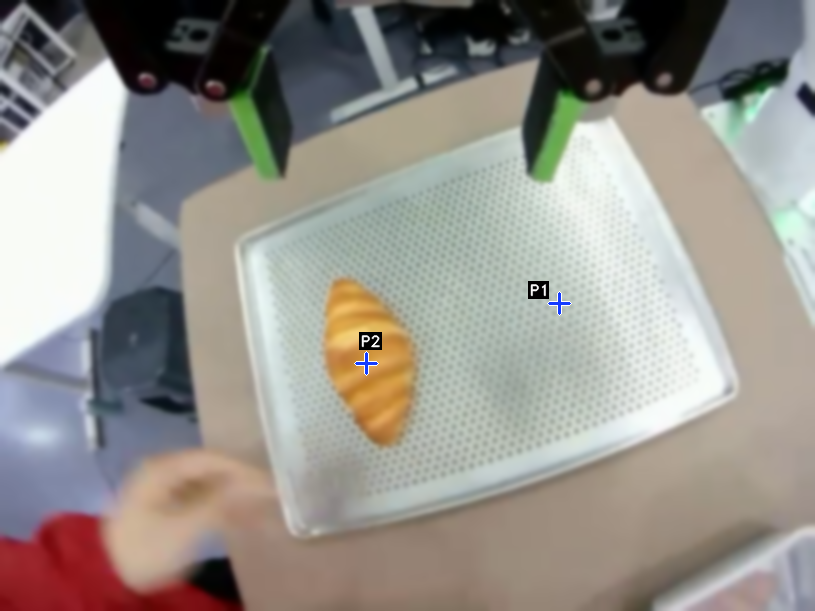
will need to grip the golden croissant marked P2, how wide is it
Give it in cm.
7.2cm

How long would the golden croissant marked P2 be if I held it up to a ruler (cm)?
12.5cm

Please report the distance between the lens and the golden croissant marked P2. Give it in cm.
35.6cm

